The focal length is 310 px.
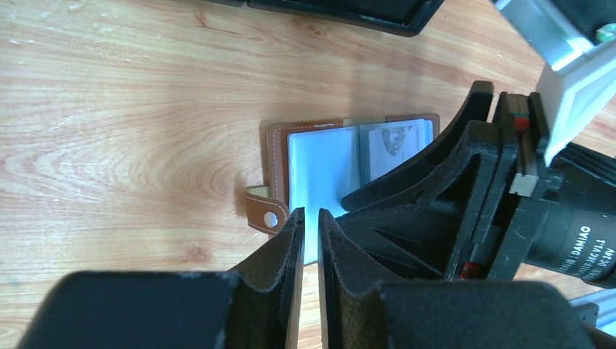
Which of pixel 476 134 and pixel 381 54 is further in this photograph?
pixel 381 54

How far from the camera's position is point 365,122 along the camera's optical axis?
240 mm

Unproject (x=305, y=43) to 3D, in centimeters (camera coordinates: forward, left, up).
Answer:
(21.0, 0.6, 9.0)

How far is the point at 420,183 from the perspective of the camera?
15.9 centimetres

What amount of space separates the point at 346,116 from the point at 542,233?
142 mm

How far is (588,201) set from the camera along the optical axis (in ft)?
0.425

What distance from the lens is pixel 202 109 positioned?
0.186 m

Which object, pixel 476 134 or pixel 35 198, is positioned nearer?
pixel 476 134

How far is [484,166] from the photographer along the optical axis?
120 millimetres

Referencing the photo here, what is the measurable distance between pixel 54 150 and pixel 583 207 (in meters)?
0.246

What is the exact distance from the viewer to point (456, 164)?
12.7cm

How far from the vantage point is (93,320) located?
0.098 feet

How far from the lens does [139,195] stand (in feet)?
0.581

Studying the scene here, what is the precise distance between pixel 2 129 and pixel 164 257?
10.0 centimetres

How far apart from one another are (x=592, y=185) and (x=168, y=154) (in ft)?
0.685

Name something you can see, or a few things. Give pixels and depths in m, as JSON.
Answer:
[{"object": "pale credit card", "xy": [396, 141], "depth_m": 0.244}, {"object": "snap strap", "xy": [267, 213], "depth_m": 0.189}]

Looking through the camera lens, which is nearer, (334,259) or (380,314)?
(380,314)

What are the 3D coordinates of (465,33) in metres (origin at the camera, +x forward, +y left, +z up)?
(0.279, -0.136, 0.129)
